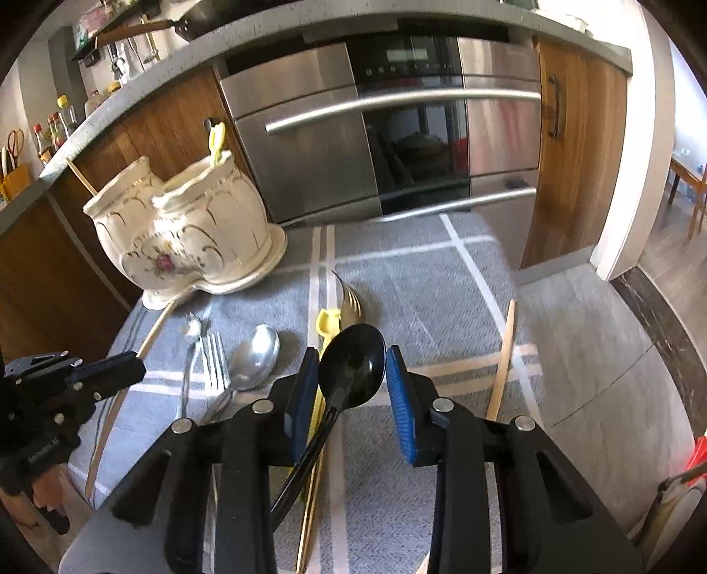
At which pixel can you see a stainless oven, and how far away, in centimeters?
[389, 124], 38.9 centimeters

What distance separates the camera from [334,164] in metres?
0.427

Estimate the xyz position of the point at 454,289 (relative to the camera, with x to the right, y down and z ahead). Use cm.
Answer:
(7.8, 0.0, 19.4)

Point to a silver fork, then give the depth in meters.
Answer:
(216, 357), 0.199 meters

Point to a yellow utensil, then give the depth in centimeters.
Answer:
(327, 323), 19.6 centimeters

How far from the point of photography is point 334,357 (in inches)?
5.14

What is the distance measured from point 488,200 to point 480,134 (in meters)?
0.132

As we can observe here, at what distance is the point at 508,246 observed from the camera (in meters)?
0.614

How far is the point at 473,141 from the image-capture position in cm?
42.1

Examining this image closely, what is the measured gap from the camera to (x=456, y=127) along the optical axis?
1.314ft

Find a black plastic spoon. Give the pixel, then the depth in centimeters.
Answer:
(354, 367), 13.0 centimeters

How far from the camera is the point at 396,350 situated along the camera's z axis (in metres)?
0.115

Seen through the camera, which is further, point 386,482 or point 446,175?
point 446,175

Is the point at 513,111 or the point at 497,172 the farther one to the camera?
the point at 497,172

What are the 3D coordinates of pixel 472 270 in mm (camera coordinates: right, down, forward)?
(98, -16, 203)

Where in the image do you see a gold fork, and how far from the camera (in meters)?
(349, 295), 0.199 meters

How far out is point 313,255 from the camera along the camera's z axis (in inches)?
10.19

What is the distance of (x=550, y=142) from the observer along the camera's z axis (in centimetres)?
41.8

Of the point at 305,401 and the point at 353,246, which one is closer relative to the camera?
the point at 305,401

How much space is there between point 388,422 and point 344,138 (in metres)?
0.414

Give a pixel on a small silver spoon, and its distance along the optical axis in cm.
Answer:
(192, 335), 21.6 cm

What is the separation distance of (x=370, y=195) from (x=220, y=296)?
33.7 cm

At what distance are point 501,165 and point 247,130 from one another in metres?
0.488
